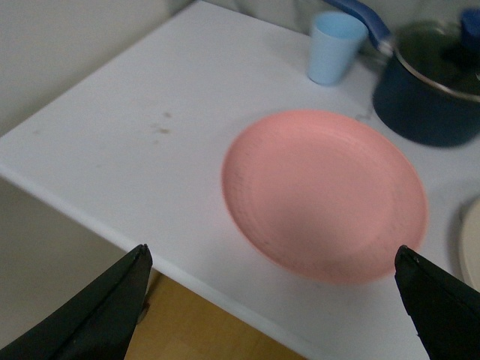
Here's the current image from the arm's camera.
[INFO] remaining fingertip advance to the cream plate: 17.9 centimeters
[INFO] the pot near (431,90) L/R of the jaws: right
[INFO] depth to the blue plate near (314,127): not in view
[INFO] L/R of the pink plate near (324,193) w.r.t. gripper: right
